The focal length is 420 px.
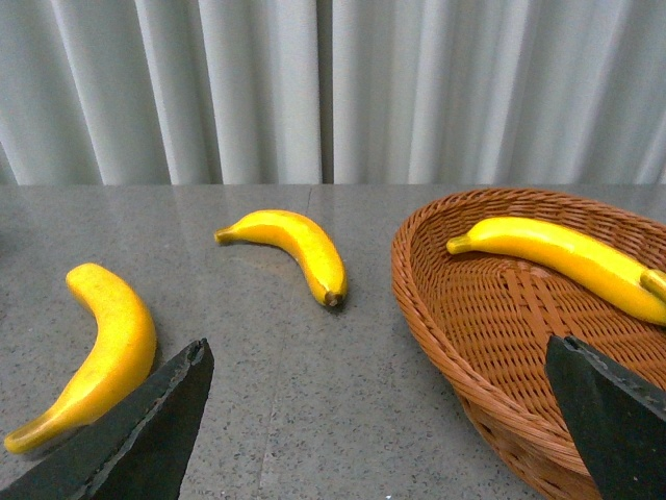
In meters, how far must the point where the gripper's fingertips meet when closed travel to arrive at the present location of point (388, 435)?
0.180

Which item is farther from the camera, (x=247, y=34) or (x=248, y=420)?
(x=247, y=34)

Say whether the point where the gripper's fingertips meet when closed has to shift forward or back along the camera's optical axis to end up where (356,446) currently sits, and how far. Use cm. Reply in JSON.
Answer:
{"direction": "forward", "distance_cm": 14.9}

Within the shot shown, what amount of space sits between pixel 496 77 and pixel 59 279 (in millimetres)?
601

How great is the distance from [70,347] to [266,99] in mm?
432

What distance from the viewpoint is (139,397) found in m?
0.073

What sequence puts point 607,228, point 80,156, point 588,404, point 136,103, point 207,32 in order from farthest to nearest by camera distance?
1. point 80,156
2. point 136,103
3. point 207,32
4. point 607,228
5. point 588,404

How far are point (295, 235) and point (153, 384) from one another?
34.3cm

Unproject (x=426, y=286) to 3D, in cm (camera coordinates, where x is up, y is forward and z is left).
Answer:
(-2.7, 35.1, -7.8)

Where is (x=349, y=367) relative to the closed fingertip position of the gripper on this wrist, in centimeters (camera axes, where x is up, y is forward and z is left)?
(-6.0, 20.4, -0.3)

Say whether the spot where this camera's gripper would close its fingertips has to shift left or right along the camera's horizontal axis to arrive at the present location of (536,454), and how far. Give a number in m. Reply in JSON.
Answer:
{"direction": "right", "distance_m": 0.082}

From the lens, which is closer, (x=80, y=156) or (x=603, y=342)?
(x=603, y=342)

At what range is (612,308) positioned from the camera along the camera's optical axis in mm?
346

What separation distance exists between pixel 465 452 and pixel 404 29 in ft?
1.728

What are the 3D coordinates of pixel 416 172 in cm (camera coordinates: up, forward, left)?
(13.0, 65.0, -13.0)

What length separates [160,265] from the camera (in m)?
0.434

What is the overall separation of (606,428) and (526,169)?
0.668 metres

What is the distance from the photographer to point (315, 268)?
14.43 inches

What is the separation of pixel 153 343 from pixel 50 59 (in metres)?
0.521

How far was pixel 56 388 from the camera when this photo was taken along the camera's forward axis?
0.290 m

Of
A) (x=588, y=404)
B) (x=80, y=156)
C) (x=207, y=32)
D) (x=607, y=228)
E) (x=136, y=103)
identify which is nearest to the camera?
(x=588, y=404)

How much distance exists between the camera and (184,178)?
65.3 centimetres

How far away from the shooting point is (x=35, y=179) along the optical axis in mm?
652

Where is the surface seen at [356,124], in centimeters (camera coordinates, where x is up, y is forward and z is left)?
(19.3, 61.1, -3.3)

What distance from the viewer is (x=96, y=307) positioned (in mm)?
319

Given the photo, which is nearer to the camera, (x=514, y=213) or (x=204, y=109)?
(x=514, y=213)

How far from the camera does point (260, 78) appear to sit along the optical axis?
59.9 cm
